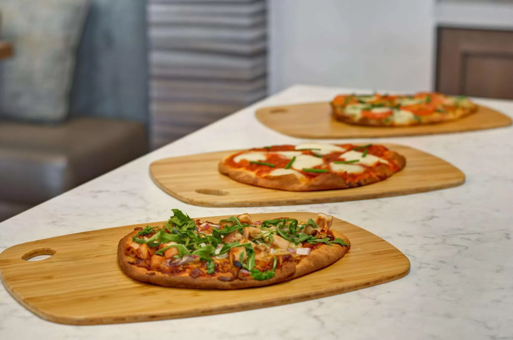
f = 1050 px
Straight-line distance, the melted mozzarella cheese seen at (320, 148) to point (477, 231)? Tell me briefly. The distance separating the melted mozzarella cheese seen at (320, 148) and point (477, 231) is roughly 32 centimeters.
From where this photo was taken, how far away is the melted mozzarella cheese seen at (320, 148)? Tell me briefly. The melted mozzarella cheese seen at (320, 148) has a depth from the camera of 154 centimeters.
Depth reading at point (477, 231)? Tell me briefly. Point (477, 231) is at a depth of 130 centimeters.
